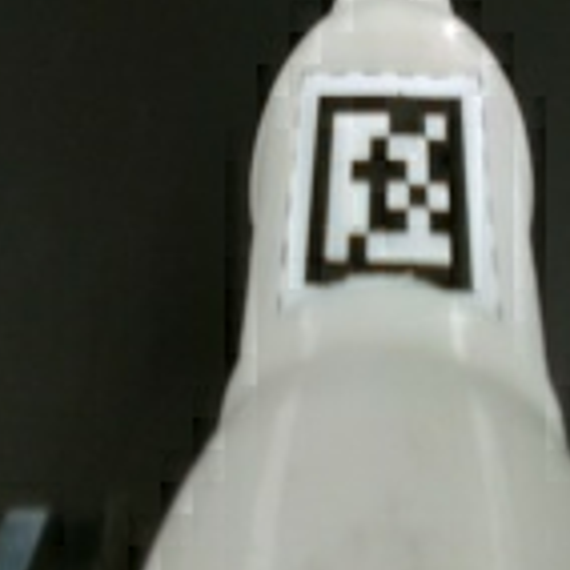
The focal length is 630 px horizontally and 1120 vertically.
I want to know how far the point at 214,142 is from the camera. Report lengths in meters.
around 0.20 meters
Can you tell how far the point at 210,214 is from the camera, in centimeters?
around 20 centimeters
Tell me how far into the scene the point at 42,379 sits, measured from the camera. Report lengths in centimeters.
around 18 centimeters
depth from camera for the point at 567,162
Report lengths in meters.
around 0.20 meters
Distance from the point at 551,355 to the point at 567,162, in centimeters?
around 4 centimeters
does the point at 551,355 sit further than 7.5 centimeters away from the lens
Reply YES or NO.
YES
